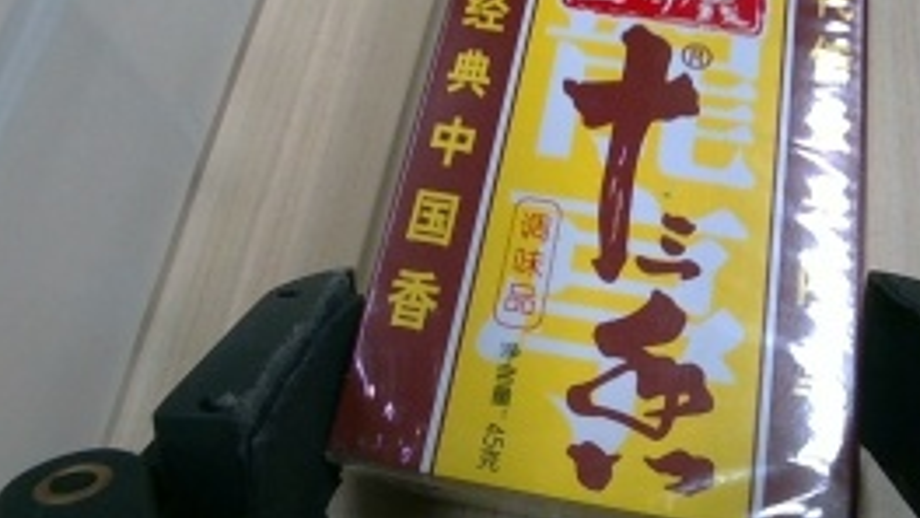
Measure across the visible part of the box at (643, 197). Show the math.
Real size ≈ 5.2 cm
Endpoints: (396, 191), (861, 204)
Apparent size = √((861 - 396)² + (204 - 191)²) = 465 px
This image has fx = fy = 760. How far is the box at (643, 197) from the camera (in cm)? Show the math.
Distance = focal length × real size / apparent size = 760 × 5.2 / 465 = 8.5 cm
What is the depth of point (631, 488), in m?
0.084
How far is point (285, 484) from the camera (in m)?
0.069
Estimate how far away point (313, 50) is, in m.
0.132
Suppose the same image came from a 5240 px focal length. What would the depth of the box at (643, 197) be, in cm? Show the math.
Distance = focal length × real size / apparent size = 5240 × 5.2 / 465 = 58.6 cm
